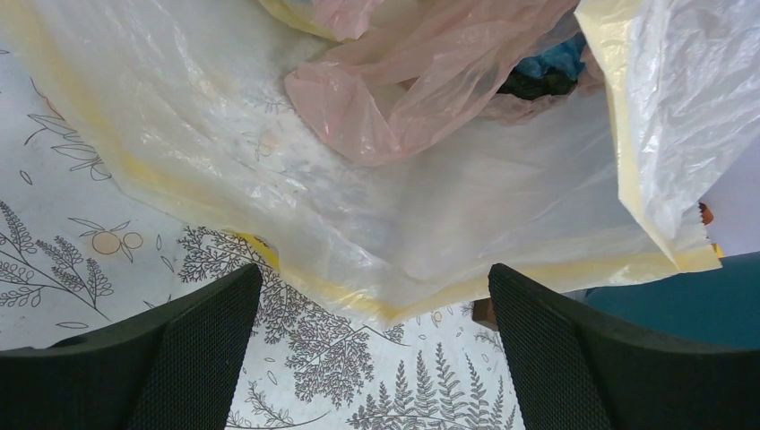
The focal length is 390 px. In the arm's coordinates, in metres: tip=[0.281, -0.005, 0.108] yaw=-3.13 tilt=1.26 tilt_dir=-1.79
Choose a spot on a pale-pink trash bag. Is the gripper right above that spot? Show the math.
Pale-pink trash bag: at (454, 47)
Where the gripper would land: (280, 294)
Gap right in the image ~ 0.054 m
Gap up in the image ~ 0.133 m
Image right, in the arm's axes = (cos(yaw), sin(yaw)) = (cos(-3.13), sin(-3.13)) = (-1.000, -0.012)
Image up, in the arm's axes = (-sin(yaw), cos(yaw)) = (0.012, -1.000)
Move = gap right * image right + gap up * image up = 0.054 * (-1.000, -0.012) + 0.133 * (0.012, -1.000) = (-0.052, -0.134) m
Target = tip + move = (0.281, -0.005) + (-0.052, -0.134) = (0.229, -0.139) m
Distance to move = sqrt((-0.052)**2 + (-0.134)**2) = 0.144 m
Lined up (within 0.02 m)? 0.144 >= 0.02, so no
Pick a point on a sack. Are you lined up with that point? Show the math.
Sack: at (159, 72)
Where the gripper would land: (280, 294)
Gap right in the image ~ -0.083 m
Gap up in the image ~ 0.104 m
Image right, in the arm's axes = (cos(yaw), sin(yaw)) = (cos(-3.13), sin(-3.13)) = (-1.000, -0.012)
Image up, in the arm's axes = (-sin(yaw), cos(yaw)) = (0.012, -1.000)
Move = gap right * image right + gap up * image up = -0.083 * (-1.000, -0.012) + 0.104 * (0.012, -1.000) = (0.084, -0.103) m
Target = tip + move = (0.281, -0.005) + (0.084, -0.103) = (0.365, -0.108) m
Distance to move = sqrt(0.084**2 + (-0.103)**2) = 0.133 m
Lined up (within 0.02 m)? 0.133 >= 0.02, so no
